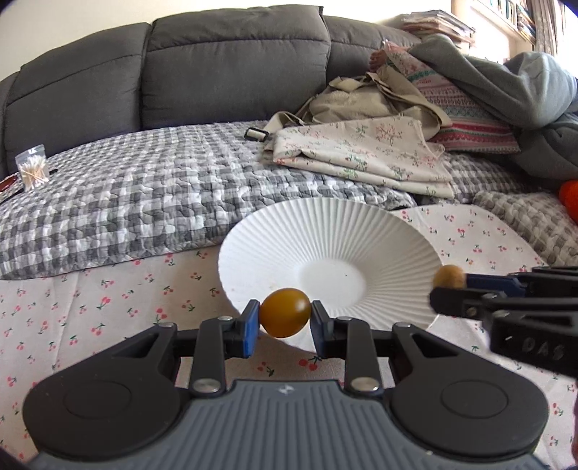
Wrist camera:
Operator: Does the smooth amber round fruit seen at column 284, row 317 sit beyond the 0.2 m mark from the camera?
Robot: no
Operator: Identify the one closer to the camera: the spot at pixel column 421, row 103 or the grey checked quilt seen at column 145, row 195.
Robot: the grey checked quilt seen at column 145, row 195
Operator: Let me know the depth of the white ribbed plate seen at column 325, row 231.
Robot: ~30.9 cm
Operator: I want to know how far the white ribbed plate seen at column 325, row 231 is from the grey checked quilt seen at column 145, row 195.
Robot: ~23.1 cm
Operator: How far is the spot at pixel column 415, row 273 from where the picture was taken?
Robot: ~24.4 cm
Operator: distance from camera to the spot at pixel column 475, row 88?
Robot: ~43.3 cm
